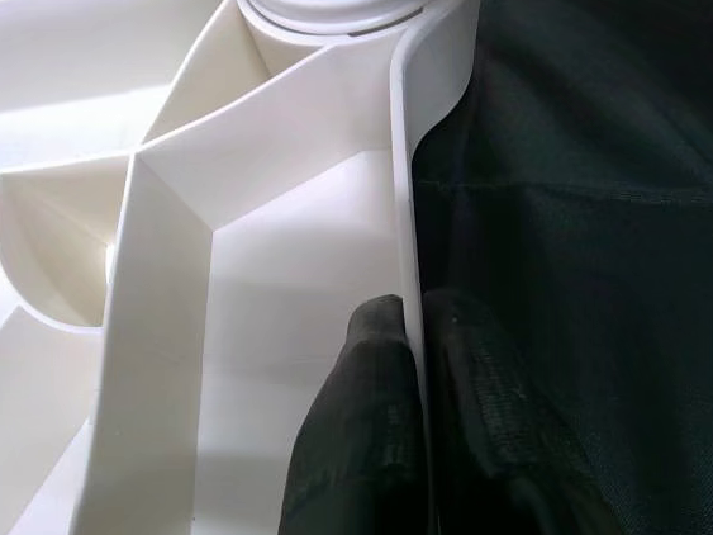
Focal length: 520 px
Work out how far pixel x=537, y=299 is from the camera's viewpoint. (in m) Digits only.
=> 0.115
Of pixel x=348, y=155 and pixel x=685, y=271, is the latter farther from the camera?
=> no
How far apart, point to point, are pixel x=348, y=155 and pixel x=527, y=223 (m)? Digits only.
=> 0.053
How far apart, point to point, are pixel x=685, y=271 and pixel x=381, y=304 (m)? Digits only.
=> 0.073
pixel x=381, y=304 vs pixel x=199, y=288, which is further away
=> pixel x=199, y=288
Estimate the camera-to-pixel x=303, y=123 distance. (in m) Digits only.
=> 0.130
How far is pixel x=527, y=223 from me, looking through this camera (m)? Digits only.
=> 0.124
